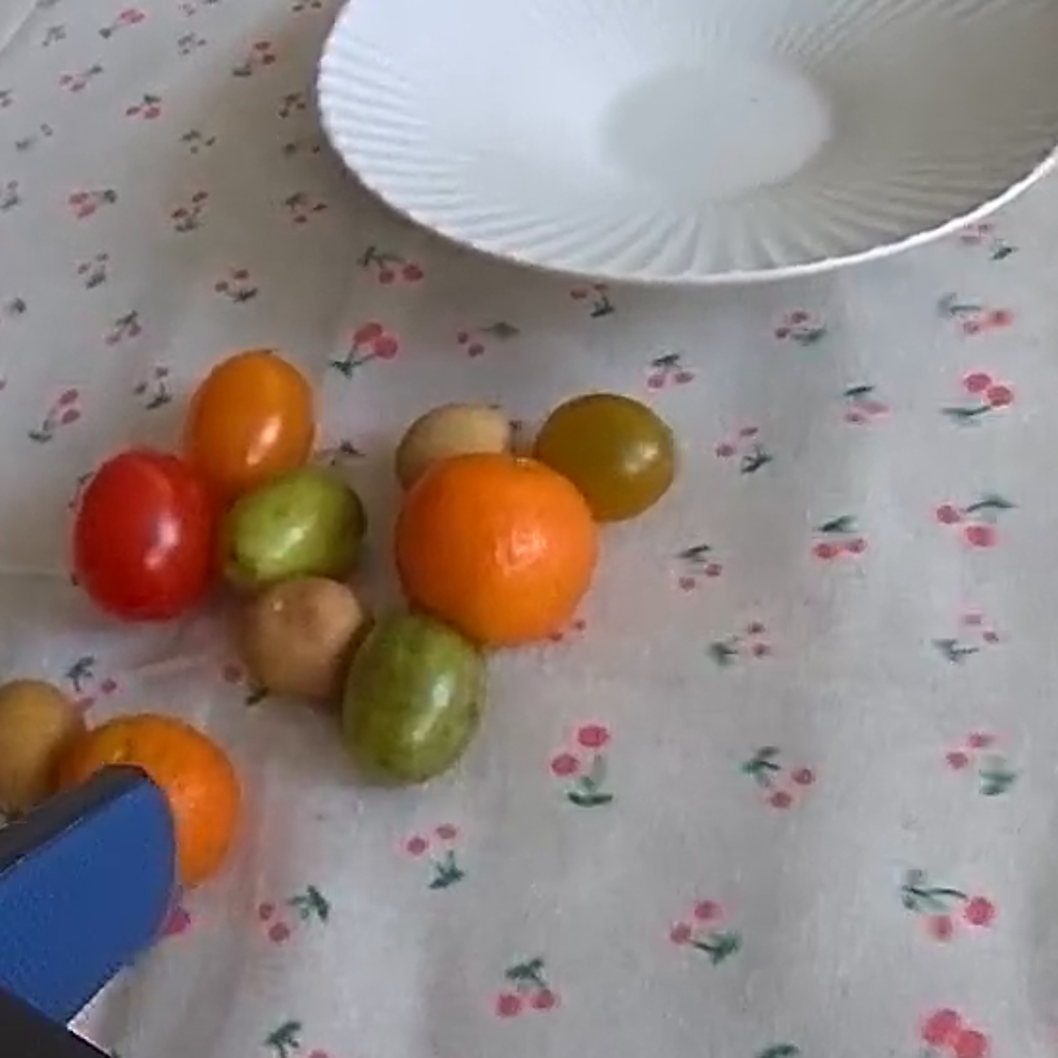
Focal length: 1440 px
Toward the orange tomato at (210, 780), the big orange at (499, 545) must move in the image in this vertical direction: down.
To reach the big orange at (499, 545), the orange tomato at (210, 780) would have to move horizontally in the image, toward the right.
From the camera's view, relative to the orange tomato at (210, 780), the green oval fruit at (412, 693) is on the right.
